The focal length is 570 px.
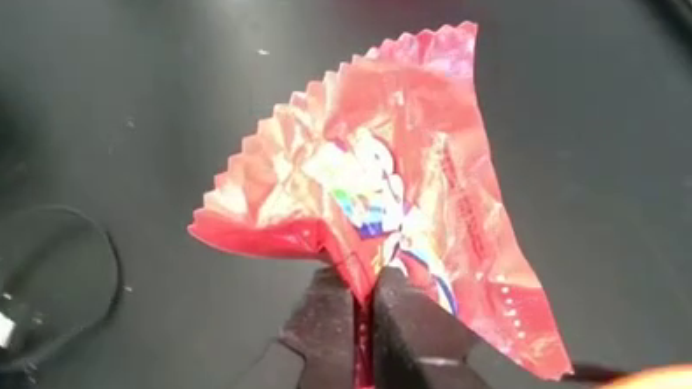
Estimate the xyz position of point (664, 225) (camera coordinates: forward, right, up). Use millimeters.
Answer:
(386, 208, -20)

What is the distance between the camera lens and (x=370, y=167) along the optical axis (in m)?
0.114

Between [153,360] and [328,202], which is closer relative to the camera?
[328,202]

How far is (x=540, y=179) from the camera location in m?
0.397

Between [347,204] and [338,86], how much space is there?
27 mm

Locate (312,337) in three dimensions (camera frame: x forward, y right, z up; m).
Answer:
(0.076, -0.005, -0.019)

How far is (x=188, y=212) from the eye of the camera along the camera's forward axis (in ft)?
1.256

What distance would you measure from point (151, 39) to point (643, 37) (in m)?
0.373

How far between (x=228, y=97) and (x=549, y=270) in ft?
0.828

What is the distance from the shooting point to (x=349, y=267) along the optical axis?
0.337 feet

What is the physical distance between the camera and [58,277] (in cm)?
36.4

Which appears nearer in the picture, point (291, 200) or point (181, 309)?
point (291, 200)

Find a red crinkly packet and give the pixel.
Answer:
(402, 228)

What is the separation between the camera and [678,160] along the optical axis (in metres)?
0.404

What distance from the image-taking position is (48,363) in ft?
1.127

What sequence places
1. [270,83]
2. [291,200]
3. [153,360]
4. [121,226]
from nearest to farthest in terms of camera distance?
[291,200] < [153,360] < [121,226] < [270,83]

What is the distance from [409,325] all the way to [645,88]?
41.1 centimetres

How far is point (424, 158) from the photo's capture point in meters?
0.119
